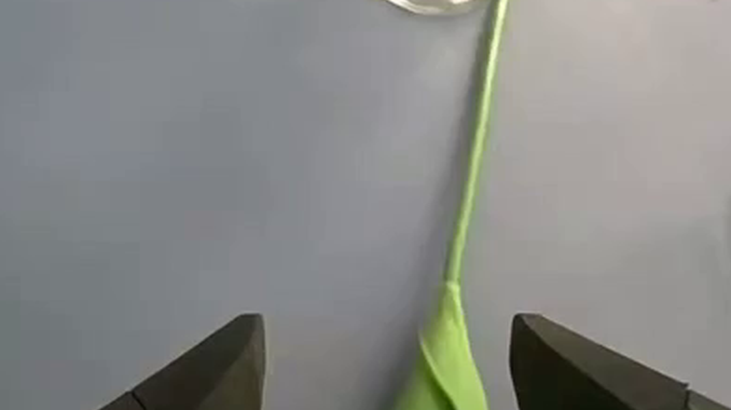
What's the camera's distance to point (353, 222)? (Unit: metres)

About 0.185 m

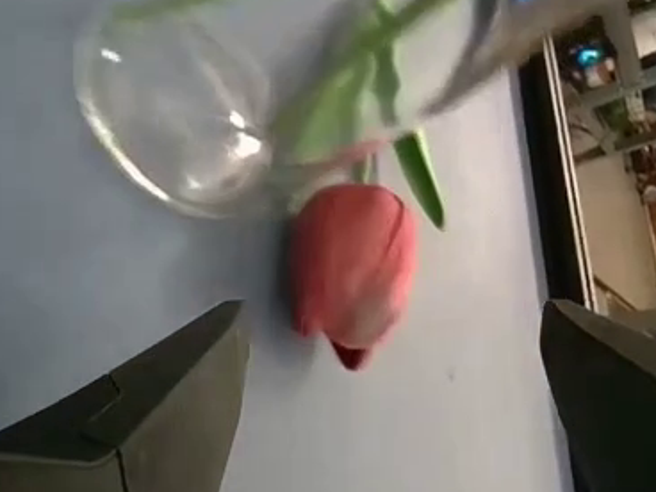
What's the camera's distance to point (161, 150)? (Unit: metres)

About 0.135 m

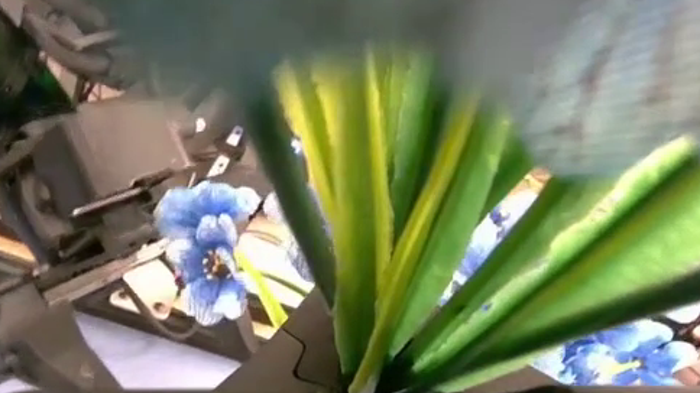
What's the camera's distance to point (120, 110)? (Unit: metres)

About 0.180 m

